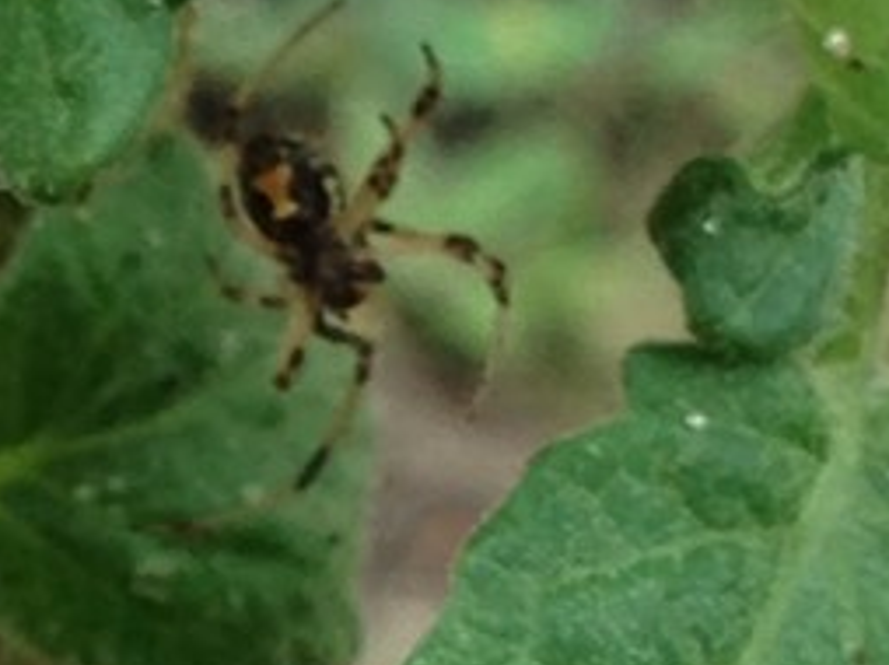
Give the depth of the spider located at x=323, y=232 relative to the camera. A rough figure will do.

9 inches

